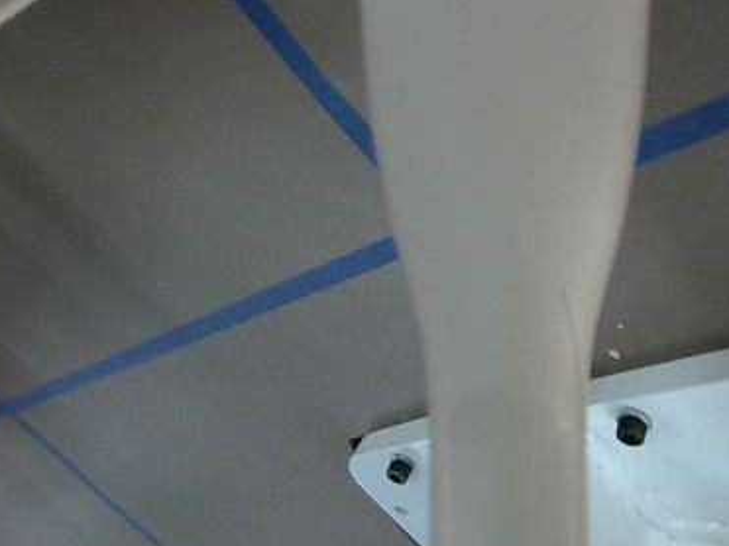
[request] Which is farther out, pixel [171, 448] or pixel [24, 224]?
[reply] Pixel [171, 448]
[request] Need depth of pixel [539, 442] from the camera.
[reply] 0.111 m
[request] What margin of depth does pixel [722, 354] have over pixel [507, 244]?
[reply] 0.177 m
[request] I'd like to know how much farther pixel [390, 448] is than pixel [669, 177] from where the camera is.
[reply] 0.142 m
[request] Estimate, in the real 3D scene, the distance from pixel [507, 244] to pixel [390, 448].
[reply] 0.298 m
